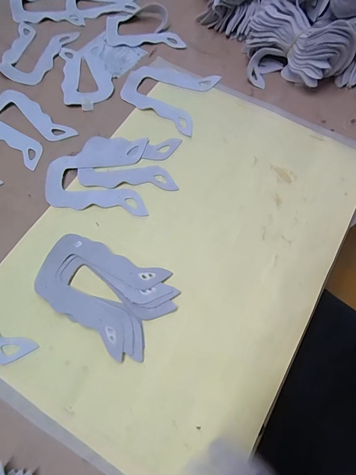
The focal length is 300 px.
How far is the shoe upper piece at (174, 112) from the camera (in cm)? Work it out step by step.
Endpoints: (120, 92), (192, 129)
Physical span ≈ 11.6 cm
Span in pixels = √((192 - 120)² + (129 - 92)²) = 81 px
Distance from the camera = focal length × physical span / span in pixels = 300 × 11.6 / 81 = 43.0 cm
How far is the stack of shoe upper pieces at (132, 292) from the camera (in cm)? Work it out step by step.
Endpoints: (58, 240), (172, 312)
Physical span ≈ 14.3 cm
Span in pixels = √((172 - 58)² + (312 - 240)²) = 135 px
Distance from the camera = focal length × physical span / span in pixels = 300 × 14.3 / 135 = 31.8 cm
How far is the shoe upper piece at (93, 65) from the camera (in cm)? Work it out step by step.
Endpoints: (91, 41), (90, 110)
Physical span ≈ 10.2 cm
Span in pixels = √((91 - 90)² + (110 - 41)²) = 69 px
Distance from the camera = focal length × physical span / span in pixels = 300 × 10.2 / 69 = 44.3 cm
